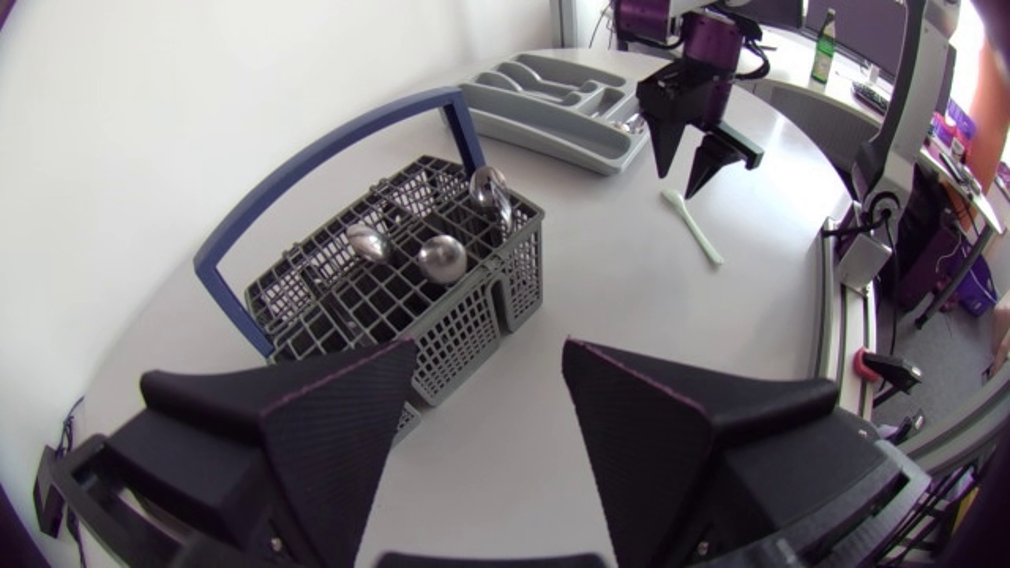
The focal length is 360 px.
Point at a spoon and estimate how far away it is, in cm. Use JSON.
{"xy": [444, 253], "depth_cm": 20.3}
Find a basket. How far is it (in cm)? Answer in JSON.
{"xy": [332, 302], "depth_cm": 23.3}
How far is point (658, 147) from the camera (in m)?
0.347
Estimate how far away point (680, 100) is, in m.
0.252
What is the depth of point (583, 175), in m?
0.471
